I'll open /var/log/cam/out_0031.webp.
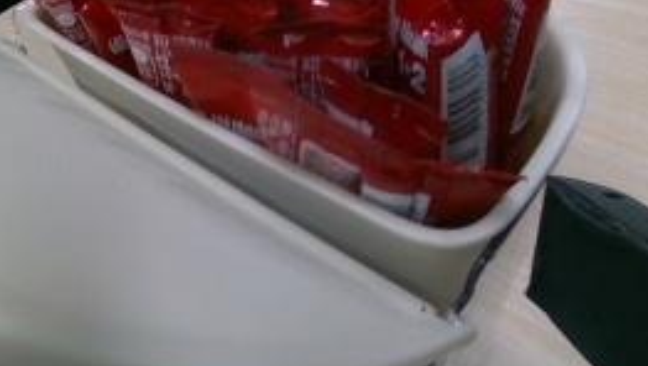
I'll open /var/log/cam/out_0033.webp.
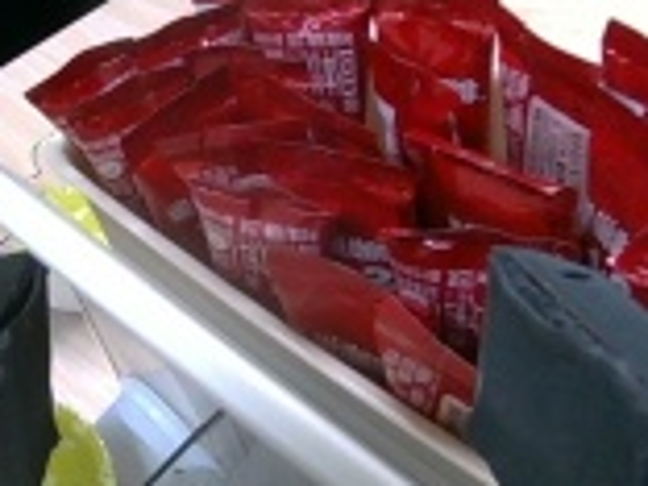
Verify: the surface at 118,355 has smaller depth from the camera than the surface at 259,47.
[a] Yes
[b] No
b

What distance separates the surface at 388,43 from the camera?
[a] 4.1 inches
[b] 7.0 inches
b

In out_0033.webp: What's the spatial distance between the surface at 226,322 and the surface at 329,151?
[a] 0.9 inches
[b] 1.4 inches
b

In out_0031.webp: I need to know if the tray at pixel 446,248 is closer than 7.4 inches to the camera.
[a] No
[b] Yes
b

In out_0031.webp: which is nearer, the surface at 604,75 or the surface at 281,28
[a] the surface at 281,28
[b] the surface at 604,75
a

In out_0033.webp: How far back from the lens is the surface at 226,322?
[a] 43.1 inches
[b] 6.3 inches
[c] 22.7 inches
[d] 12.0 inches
b

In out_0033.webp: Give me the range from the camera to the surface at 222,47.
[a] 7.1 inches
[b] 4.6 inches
a

